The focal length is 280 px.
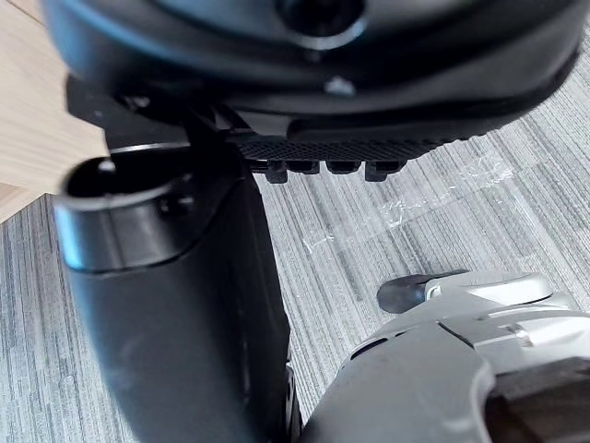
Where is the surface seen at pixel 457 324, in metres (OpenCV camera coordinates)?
(0.071, 0.044, 0.127)

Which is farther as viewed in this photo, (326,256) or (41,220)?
(41,220)

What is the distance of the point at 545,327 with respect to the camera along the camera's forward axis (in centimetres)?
10.5

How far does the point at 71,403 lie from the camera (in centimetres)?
79.7

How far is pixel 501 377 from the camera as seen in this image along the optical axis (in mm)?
65

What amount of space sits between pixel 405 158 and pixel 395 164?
1.5cm

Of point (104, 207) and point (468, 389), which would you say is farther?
point (468, 389)

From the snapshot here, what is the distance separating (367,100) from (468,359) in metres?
0.071

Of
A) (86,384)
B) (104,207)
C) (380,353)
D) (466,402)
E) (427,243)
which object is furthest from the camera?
(86,384)

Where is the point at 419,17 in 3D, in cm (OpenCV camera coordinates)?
(2.1, -3.8, 5.0)

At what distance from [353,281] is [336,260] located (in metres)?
0.060

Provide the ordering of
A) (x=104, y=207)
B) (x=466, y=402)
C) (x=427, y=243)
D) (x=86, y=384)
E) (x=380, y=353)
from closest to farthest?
1. (x=104, y=207)
2. (x=466, y=402)
3. (x=380, y=353)
4. (x=427, y=243)
5. (x=86, y=384)

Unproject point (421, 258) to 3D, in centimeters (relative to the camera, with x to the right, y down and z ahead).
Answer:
(25.3, 6.7, 58.4)

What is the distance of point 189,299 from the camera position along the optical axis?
0.045 meters

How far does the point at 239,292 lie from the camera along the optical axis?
0.053 m

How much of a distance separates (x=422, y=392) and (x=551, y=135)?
70.0 cm

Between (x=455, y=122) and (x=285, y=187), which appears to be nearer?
(x=455, y=122)

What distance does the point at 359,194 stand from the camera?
0.644 m

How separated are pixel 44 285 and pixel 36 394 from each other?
1.113 feet

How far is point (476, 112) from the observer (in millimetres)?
68

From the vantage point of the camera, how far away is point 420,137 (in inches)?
3.14

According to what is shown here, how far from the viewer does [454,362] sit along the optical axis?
3.03 inches

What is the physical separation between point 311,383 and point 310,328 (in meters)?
0.117
